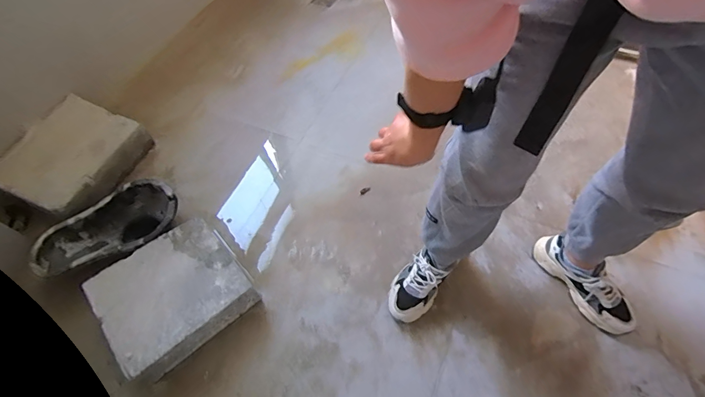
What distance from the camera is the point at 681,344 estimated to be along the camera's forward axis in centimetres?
86.2

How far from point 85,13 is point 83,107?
456mm

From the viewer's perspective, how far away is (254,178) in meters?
1.143

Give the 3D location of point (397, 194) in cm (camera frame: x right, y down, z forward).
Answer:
(13.1, -1.3, 109.2)

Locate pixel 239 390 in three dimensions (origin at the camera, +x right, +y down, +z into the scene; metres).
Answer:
(-0.252, 0.427, 0.836)

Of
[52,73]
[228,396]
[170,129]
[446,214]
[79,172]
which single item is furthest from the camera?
[52,73]

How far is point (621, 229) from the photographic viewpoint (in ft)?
2.250

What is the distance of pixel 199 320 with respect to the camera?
819 millimetres

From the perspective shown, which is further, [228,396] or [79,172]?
[79,172]

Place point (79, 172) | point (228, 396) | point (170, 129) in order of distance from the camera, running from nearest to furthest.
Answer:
point (228, 396), point (79, 172), point (170, 129)

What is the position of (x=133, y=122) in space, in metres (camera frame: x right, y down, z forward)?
(-0.681, -0.236, 1.169)

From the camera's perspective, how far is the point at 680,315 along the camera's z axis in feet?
2.940

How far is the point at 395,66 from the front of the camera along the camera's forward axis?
131.9 cm

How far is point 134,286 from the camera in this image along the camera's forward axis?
0.867 m

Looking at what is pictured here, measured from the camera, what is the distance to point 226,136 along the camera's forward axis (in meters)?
1.251

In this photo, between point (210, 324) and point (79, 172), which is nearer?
point (210, 324)

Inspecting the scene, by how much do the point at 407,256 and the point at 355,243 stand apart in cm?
14.2

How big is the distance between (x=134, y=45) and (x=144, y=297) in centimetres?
128.3

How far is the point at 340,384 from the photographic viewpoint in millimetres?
828

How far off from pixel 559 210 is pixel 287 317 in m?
0.776

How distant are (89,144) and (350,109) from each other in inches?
31.08

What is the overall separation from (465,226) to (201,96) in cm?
110.6

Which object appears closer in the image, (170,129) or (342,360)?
(342,360)
